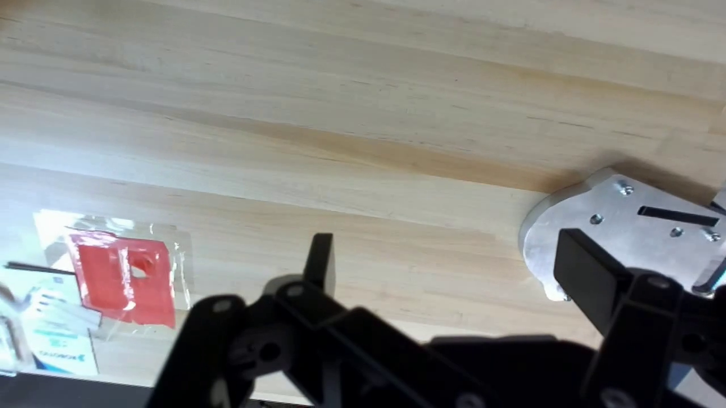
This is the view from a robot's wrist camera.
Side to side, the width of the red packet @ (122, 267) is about 128 mm.
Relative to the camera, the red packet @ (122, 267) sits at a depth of 554 mm.
